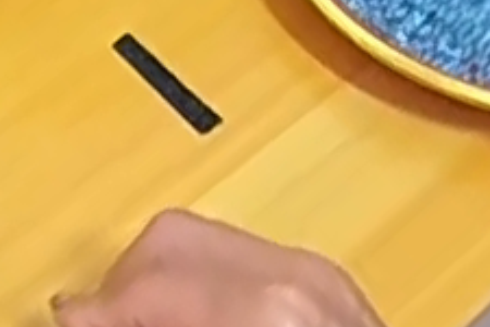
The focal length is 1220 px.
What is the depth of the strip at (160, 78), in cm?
46.3
